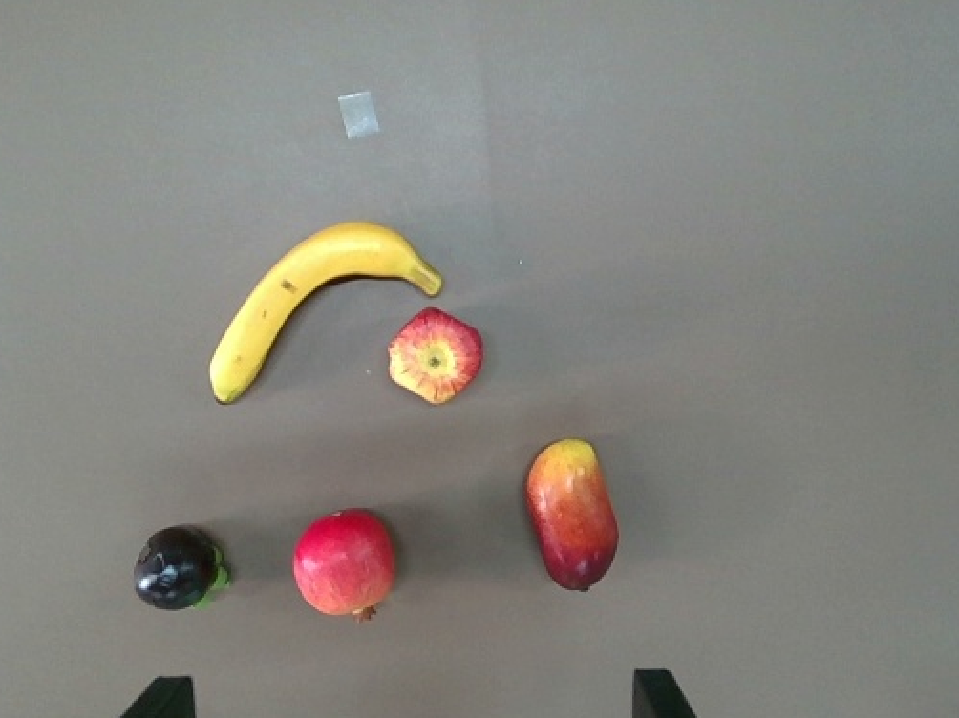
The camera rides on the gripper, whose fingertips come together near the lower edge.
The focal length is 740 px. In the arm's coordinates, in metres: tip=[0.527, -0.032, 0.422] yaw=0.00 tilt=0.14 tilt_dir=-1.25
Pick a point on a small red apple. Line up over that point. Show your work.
Small red apple: pixel (436, 356)
Spot straight below the gripper: (428, 384)
Error right in the image ≈ 0.006 m
Error up in the image ≈ 0.020 m
Image right, in the arm's axes = (cos(yaw), sin(yaw)) = (cos(0.00), sin(0.00)) = (1.000, 0.000)
Image up, in the arm's axes = (-sin(yaw), cos(yaw)) = (0.000, 1.000)
Move = error right · image right + error up · image up = 0.006 · (1.000, 0.000) + 0.020 · (0.000, 1.000) = (0.006, 0.020) m
Goal = tip + move = (0.527, -0.032) + (0.006, 0.020) = (0.533, -0.012) m
Length of the move = √(0.006² + 0.020²) = 0.021 m
Lined up before the move (within 0.02 m)? 0.021 ≥ 0.02, so no
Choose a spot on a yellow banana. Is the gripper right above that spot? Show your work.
Yellow banana: pixel (283, 293)
Spot straight below the gripper: (428, 384)
Error right in the image ≈ -0.101 m
Error up in the image ≈ 0.064 m
Image right, in the arm's axes = (cos(yaw), sin(yaw)) = (cos(0.00), sin(0.00)) = (1.000, 0.000)
Image up, in the arm's axes = (-sin(yaw), cos(yaw)) = (0.000, 1.000)
Move = error right · image right + error up · image up = -0.101 · (1.000, 0.000) + 0.064 · (0.000, 1.000) = (-0.101, 0.064) m
Goal = tip + move = (0.527, -0.032) + (-0.101, 0.064) = (0.426, 0.032) m
Length of the move = √((-0.101)² + 0.064²) = 0.120 m
Lined up (within 0.02 m)? 0.120 ≥ 0.02, so no
